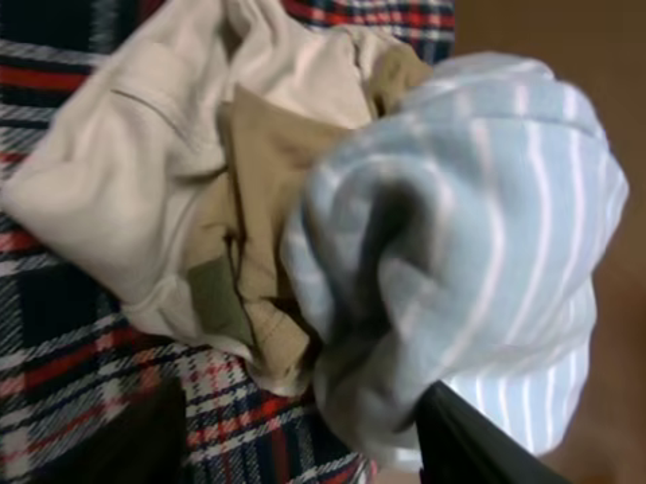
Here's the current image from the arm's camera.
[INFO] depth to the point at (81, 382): 12.0cm
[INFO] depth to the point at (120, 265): 10.2cm
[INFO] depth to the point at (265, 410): 15.0cm
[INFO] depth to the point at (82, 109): 9.9cm
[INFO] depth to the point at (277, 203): 11.4cm
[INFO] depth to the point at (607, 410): 53.9cm
